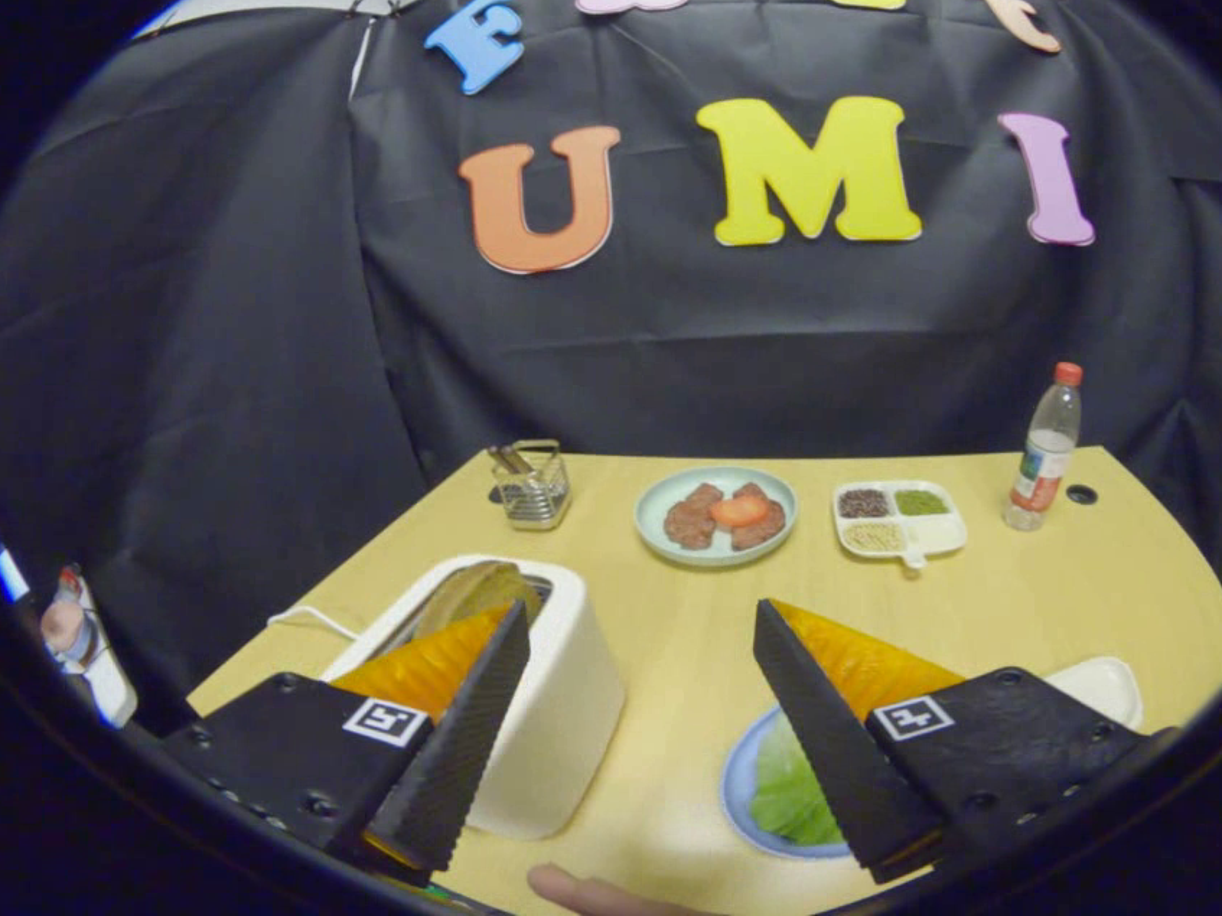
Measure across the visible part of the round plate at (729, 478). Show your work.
True span ≈ 20.0 cm
Edges: (635, 516), (797, 516)
Apparent span = 797 - 635 = 162 px
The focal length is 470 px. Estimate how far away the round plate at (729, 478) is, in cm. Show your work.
Depth = focal length · true span / apparent span = 470 · 20.0 / 162 = 58.0 cm
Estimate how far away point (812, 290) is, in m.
0.72
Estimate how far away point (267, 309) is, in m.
0.63
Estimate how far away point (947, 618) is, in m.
0.34
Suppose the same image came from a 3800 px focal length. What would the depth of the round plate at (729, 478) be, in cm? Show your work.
Depth = focal length · true span / apparent span = 3800 · 20.0 / 162 = 469.1 cm
